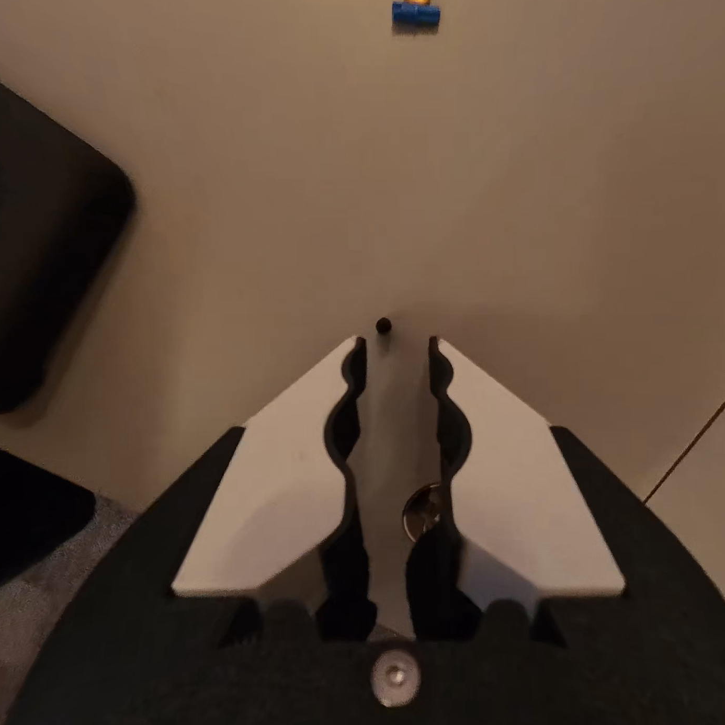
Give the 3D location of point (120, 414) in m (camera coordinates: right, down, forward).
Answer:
(-0.096, 0.022, 0.180)

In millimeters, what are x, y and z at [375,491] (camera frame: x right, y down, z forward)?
(7, 58, 183)

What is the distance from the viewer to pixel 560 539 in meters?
0.065

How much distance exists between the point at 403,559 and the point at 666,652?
0.493ft

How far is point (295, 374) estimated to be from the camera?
17.4cm

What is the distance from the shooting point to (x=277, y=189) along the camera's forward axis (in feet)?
0.529

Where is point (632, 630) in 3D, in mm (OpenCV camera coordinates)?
(37, 37, 52)

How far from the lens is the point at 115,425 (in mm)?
181

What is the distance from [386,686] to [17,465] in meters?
0.318

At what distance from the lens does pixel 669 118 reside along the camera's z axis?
0.487 feet

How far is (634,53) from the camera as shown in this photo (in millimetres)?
146

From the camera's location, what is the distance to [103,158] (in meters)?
0.156

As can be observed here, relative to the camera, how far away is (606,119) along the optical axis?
150 mm

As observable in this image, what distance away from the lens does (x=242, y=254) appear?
166mm
